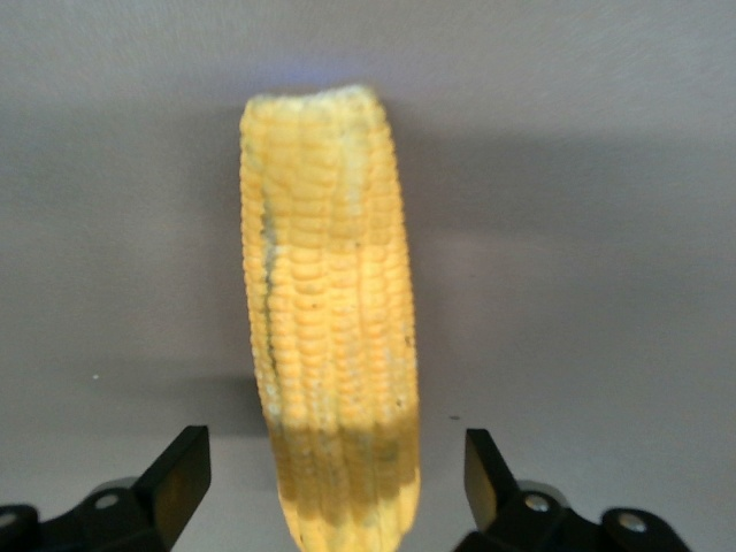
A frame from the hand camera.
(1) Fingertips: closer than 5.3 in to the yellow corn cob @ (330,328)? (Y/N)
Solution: Y
